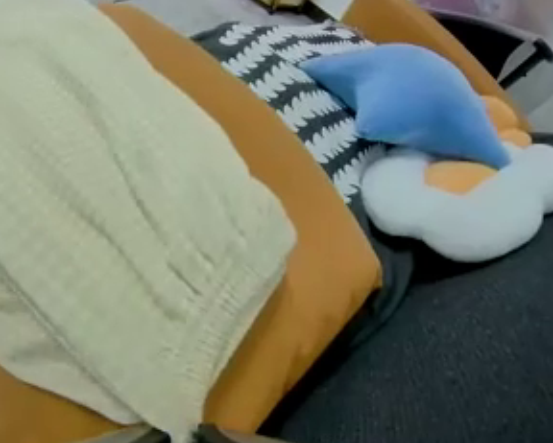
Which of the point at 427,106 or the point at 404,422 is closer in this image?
the point at 404,422

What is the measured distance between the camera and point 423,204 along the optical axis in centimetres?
39.4

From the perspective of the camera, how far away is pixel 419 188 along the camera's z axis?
415 millimetres

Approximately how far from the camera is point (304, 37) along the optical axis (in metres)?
0.63

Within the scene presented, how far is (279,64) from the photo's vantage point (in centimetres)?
50.4

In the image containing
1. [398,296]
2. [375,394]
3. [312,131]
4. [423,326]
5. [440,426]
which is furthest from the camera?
[312,131]

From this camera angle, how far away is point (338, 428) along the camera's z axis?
0.20 meters

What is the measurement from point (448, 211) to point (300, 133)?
221mm

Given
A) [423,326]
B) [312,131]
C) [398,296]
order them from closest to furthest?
[423,326], [398,296], [312,131]

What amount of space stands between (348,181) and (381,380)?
10.99 inches

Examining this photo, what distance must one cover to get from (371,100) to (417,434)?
42.8cm

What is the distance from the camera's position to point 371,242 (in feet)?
1.33

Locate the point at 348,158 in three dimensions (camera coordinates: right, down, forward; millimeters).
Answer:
(110, -96, 463)

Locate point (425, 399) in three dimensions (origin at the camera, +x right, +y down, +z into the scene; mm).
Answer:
(121, 126, 196)

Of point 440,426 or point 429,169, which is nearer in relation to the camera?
point 440,426

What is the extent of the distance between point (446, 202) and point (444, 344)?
0.669ft

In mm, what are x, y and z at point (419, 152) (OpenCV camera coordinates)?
(220, -108, 459)

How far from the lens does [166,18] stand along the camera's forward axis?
3.994ft

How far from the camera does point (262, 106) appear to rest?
0.948ft

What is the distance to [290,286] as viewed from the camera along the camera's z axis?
22.1cm

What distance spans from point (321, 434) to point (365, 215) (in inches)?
11.70

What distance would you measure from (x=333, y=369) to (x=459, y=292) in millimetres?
165
